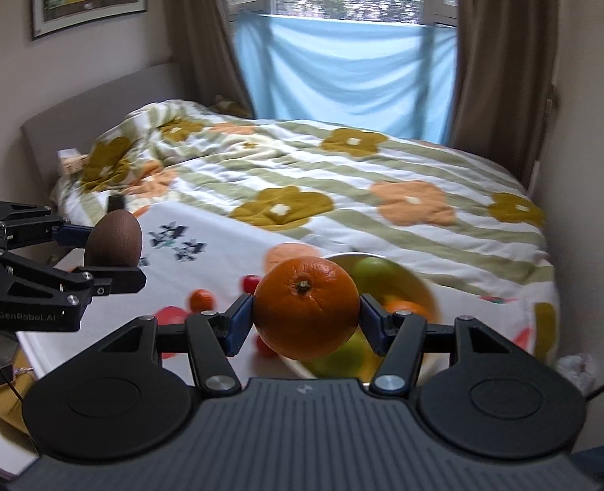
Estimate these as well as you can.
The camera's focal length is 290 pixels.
- dist point x=255, y=135 to point x=334, y=174? (in mm) Reply in plain English.
- About 493 mm, straight-line.
- depth from camera for point x=275, y=217
(in mm) Reply in plain English.
- It's roughly 831 mm from the lens.
- So how far away from us is point x=334, y=174 in this picture? (in mm) Reply in plain English.
- About 991 mm from the camera.
